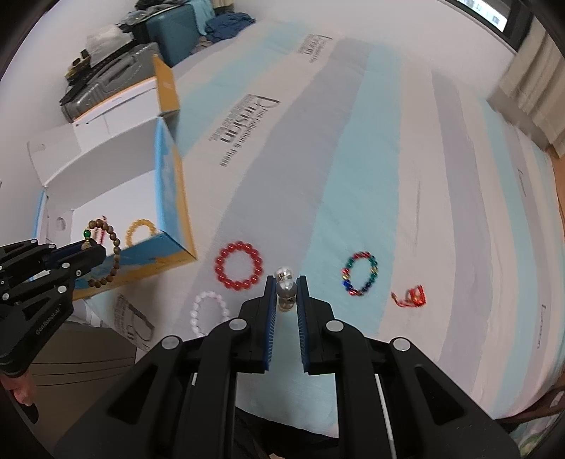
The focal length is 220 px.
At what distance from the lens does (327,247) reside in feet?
1.09

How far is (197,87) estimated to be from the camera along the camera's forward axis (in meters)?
0.52

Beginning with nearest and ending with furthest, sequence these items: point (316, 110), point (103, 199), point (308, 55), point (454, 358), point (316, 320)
point (316, 320) < point (454, 358) < point (103, 199) < point (316, 110) < point (308, 55)

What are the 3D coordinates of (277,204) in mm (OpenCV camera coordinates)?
(-18, -42, 360)

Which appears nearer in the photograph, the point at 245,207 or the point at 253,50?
the point at 245,207

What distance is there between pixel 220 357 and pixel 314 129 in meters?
0.48

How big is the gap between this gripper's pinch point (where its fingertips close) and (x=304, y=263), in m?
0.20

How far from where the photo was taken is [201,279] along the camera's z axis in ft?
0.99

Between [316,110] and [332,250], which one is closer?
[332,250]

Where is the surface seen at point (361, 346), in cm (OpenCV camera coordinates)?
(2.3, 3.7, 5.9)

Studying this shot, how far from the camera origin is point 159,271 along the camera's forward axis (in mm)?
297

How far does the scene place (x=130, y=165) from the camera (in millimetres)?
338

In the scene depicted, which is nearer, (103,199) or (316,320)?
(316,320)

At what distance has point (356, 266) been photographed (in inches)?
12.72

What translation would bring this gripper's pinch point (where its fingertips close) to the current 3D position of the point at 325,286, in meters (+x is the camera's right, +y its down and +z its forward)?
(0.053, 0.047, 0.182)

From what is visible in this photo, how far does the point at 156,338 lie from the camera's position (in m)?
0.26

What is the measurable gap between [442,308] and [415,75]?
2.879 feet

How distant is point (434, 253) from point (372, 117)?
0.38 m

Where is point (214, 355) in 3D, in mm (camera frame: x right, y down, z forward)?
(-22, 38, 55)

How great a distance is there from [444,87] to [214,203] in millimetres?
1005

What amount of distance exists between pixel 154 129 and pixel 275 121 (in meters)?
0.27

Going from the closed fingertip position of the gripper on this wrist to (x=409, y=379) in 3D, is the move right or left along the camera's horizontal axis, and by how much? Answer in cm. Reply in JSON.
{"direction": "right", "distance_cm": 3.2}

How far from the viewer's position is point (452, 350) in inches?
10.45

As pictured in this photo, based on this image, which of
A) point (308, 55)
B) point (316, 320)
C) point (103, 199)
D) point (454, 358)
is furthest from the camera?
point (308, 55)

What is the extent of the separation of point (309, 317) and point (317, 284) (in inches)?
9.44

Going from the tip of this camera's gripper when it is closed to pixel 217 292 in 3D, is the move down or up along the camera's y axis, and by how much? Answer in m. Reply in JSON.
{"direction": "down", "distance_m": 0.055}

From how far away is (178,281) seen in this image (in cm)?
29.9
